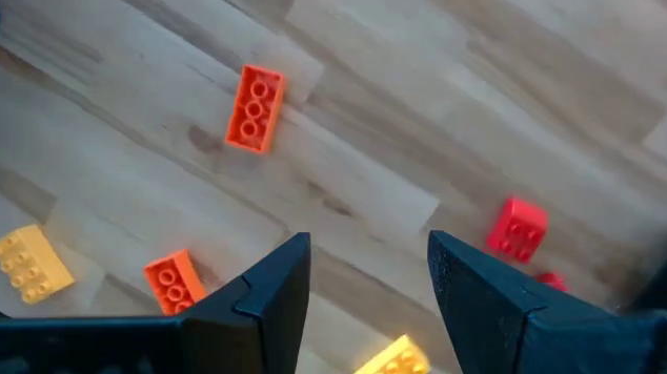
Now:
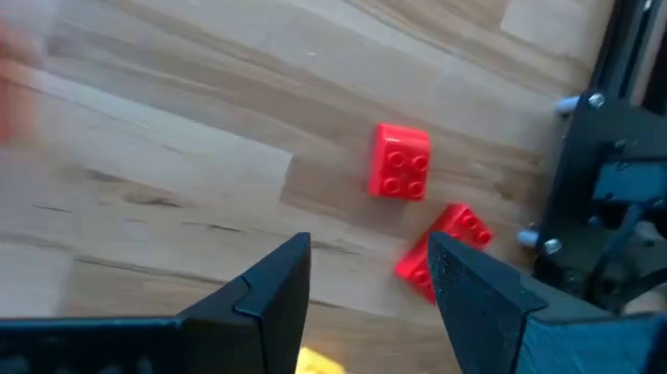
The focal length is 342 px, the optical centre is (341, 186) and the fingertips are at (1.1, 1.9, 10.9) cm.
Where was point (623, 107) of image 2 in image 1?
out of view
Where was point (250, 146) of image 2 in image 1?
[412, 189]
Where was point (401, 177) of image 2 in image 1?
[517, 244]
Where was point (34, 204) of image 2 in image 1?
[275, 194]
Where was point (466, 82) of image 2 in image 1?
[597, 182]
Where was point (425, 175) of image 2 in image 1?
[537, 248]
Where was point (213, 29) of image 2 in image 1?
[412, 105]
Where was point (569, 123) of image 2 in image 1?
out of view
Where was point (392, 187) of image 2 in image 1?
[508, 249]
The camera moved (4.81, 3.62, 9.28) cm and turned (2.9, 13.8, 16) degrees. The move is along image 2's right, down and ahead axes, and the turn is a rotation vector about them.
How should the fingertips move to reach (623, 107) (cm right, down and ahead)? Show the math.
In image 1: out of view, so can't triangulate
Depth ≈ 23.8 cm
Right of the camera ≈ 19.9 cm
Down from the camera ≈ -5.5 cm
From the fingertips = (right, down, depth) − fingertips = (19.9, -5.5, 23.8) − (1.1, 1.9, 10.9) = (18.8, -7.4, 12.9) cm
Is that point where the fingertips would close? no
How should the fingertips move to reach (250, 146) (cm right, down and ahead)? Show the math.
In image 1: (412, 189)
Lens distortion: small
With the camera's turn undone = (412, 189) rotated by (-2.9, -13.8, -16) degrees = (330, 198)
Disparity in x = 330 − 250 = 80 px
Pixels from centre = 330 − 341 = -11 px
Depth = (focal length × move right − pixels from centre × move ahead) / disparity = (342 × 4.81 − (-11) × 9.28) / 80 = (1645.02 − (-102.08)) / 80 = 1747.1 / 80 = 21.8 cm
Right of the camera = (x − centre x) × depth / focal length = (250 − 341) × 21.8 / 342 = -5.8 cm
Down from the camera = (y − centre y) × depth / focal length = (146 − 186) × 21.8 / 342 = -2.5 cm
From the fingertips = (right, down, depth) − fingertips = (-5.8, -2.5, 21.8) − (1.1, 1.9, 10.9) = (-6.9, -4.4, 10.9) cm
Is that point where the fingertips would close? no
